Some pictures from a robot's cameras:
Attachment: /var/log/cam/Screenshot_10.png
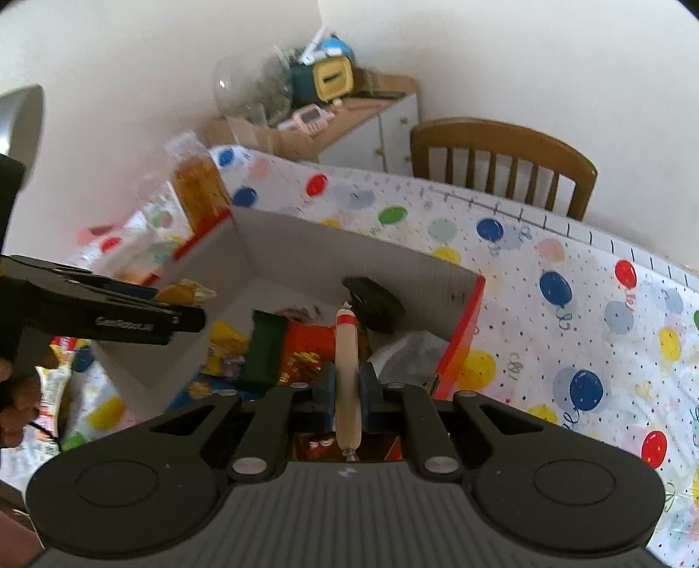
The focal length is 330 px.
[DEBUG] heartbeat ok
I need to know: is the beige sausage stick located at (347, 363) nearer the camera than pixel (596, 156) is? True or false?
True

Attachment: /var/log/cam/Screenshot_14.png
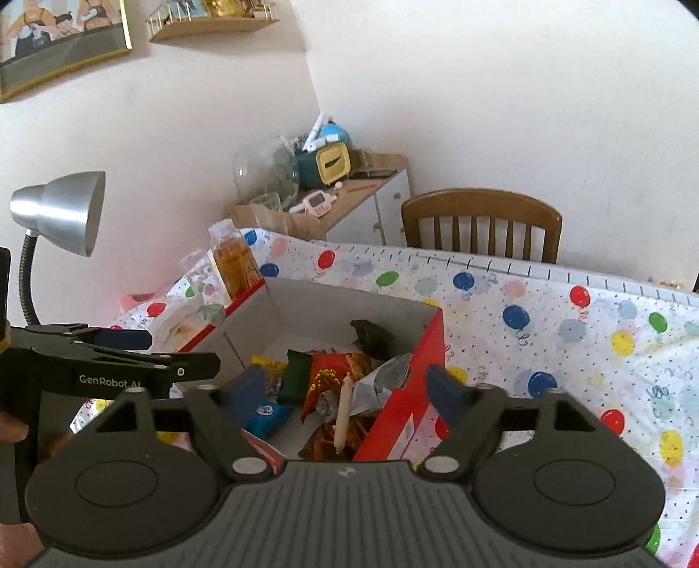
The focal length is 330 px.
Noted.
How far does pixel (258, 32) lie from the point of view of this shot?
Approximately 864mm

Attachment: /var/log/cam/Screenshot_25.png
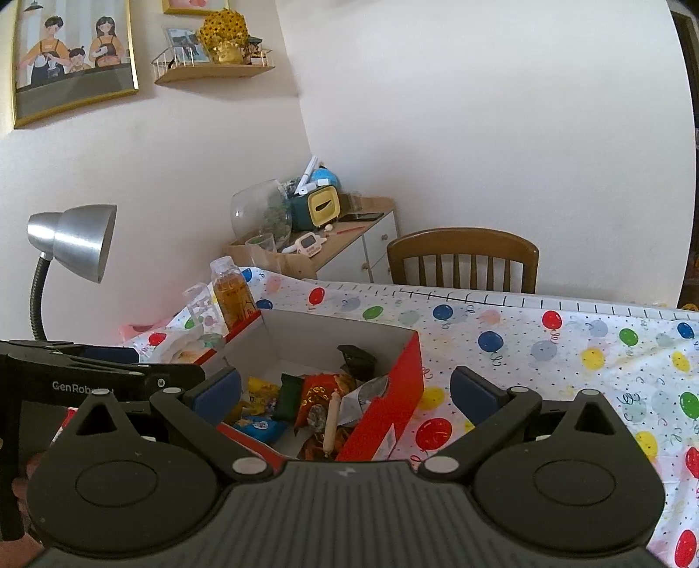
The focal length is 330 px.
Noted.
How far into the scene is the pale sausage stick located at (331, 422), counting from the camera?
Approximately 343mm

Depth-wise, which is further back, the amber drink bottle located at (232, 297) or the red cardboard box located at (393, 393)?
The amber drink bottle

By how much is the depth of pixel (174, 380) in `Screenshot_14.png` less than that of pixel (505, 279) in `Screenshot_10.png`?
181mm

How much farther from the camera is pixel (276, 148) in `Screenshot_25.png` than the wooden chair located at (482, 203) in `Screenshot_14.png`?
374mm

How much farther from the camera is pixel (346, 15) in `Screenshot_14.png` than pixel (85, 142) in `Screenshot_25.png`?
337mm

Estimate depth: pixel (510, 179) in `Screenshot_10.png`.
Approximately 690mm

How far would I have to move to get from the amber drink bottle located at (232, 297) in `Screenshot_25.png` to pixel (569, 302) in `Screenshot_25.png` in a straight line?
Approximately 637mm

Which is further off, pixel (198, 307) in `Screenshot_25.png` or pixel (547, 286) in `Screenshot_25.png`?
Pixel (547, 286) in `Screenshot_25.png`

